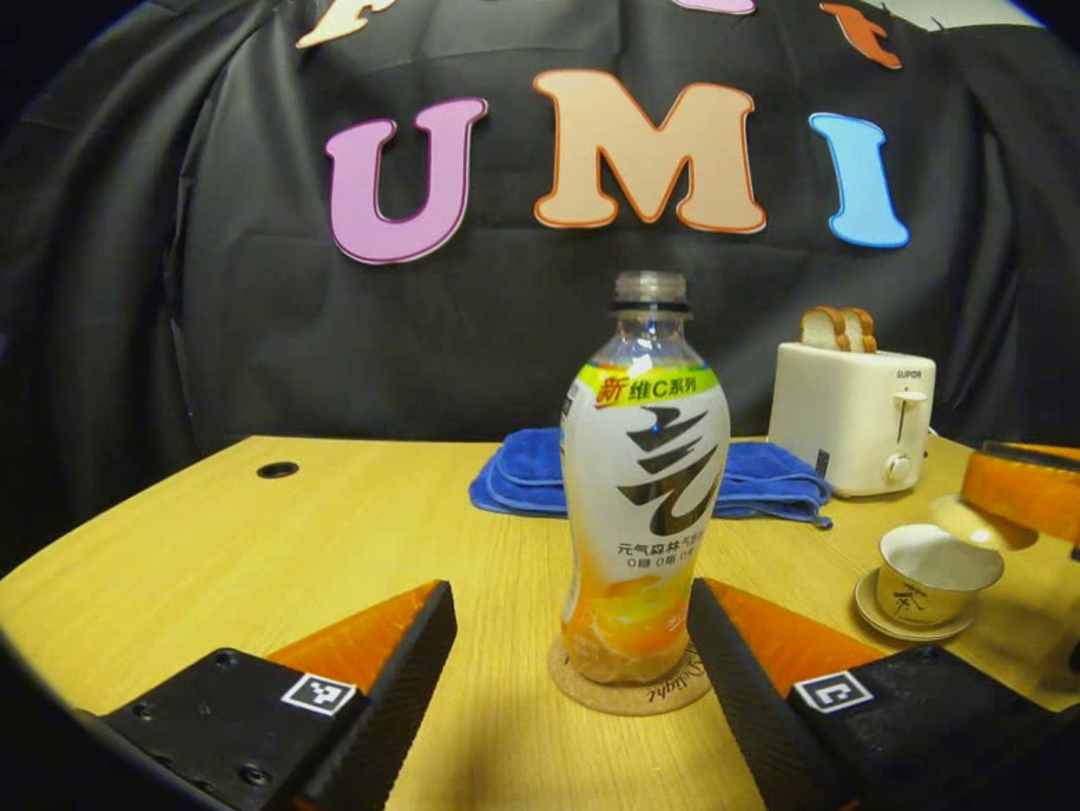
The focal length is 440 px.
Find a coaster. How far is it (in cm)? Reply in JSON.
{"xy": [657, 698], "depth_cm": 15.8}
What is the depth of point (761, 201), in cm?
60.3
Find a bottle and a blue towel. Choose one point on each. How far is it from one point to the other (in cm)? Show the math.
Bottle: pixel (645, 407), depth: about 12.6 cm
Blue towel: pixel (773, 487), depth: about 37.0 cm
Gap across the image: about 18.9 cm
Depth gap = 37.0 - 12.6 = 24.4 cm
Total distance = sqrt(gap across the image^2 + depth gap^2) = sqrt(18.9^2 + 24.4^2) = 30.9 cm
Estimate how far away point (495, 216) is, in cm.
59.2
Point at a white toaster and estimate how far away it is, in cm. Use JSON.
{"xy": [846, 397], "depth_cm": 37.1}
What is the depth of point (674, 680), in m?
0.17
